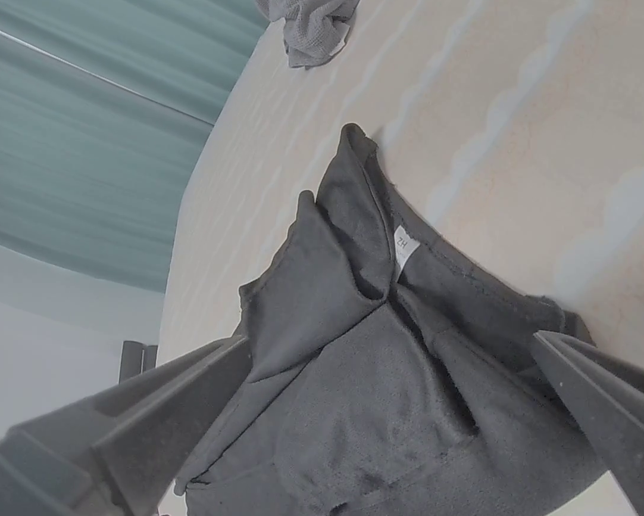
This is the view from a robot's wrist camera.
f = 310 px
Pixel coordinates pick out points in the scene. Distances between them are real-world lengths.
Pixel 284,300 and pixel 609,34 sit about 27 centimetres from each other.
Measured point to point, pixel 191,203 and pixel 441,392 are 117 centimetres apart.
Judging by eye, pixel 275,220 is 34 centimetres from the camera.
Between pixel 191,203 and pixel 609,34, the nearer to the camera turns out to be pixel 609,34.
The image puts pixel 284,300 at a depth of 26 centimetres.
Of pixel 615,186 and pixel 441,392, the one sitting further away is pixel 441,392.
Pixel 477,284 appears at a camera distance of 12 centimetres.
